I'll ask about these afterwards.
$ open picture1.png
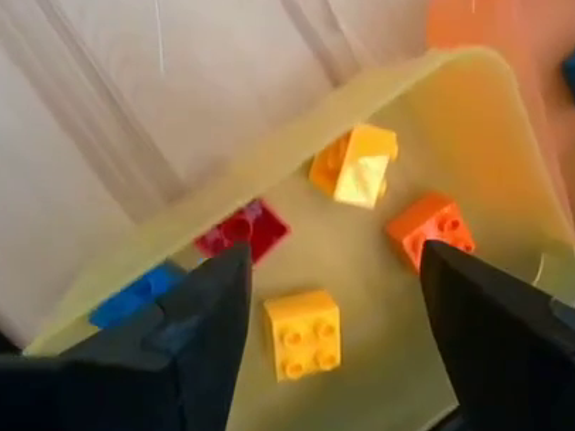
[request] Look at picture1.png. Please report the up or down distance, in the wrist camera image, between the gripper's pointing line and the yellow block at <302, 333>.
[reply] down: 7.8 centimeters
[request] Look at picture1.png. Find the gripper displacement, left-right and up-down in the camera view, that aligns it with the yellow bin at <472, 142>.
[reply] right: 6.2 centimeters, then up: 0.4 centimeters
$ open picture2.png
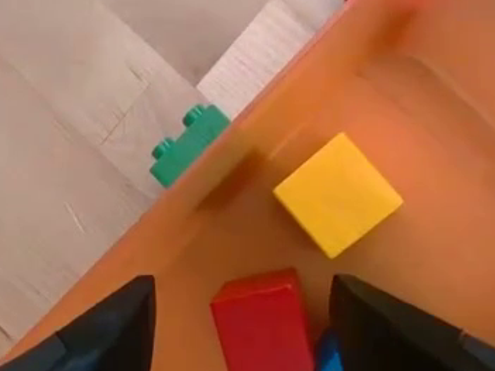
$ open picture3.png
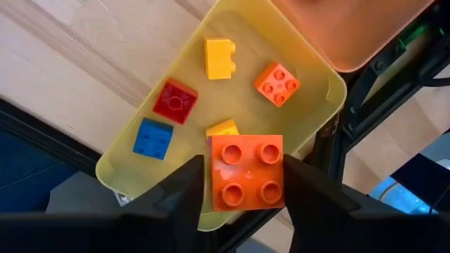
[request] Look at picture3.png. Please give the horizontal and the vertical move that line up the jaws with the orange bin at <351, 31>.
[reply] right: 11.4 centimeters, then up: 6.4 centimeters
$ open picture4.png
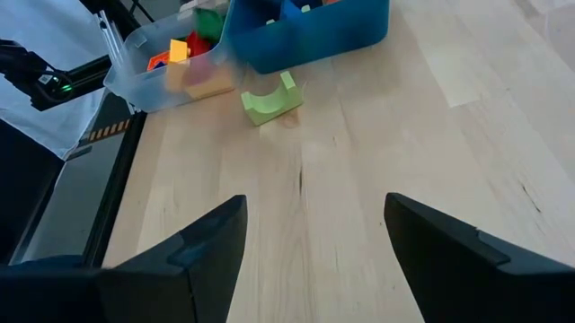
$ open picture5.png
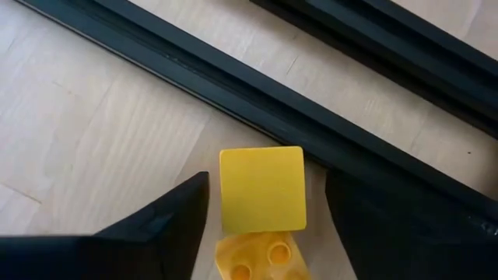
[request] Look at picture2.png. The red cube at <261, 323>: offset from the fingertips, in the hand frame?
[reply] right: 0.8 centimeters, then down: 3.1 centimeters, then forward: 3.6 centimeters
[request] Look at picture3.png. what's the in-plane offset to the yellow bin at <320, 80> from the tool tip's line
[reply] right: 7.6 centimeters, then up: 2.2 centimeters
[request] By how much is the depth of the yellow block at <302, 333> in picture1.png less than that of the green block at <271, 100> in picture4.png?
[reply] 12.3 centimeters
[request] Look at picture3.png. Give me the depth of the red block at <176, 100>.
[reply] approximately 21.1 centimeters
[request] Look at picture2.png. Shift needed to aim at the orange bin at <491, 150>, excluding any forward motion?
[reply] right: 9.3 centimeters, then up: 2.1 centimeters
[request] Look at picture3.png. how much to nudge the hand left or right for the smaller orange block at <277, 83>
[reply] right: 3.9 centimeters
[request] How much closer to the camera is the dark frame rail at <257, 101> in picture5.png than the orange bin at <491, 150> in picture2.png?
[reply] 5.9 centimeters
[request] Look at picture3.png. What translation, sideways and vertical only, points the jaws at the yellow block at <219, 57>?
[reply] left: 1.4 centimeters, then up: 4.2 centimeters
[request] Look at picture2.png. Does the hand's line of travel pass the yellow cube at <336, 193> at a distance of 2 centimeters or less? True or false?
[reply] false
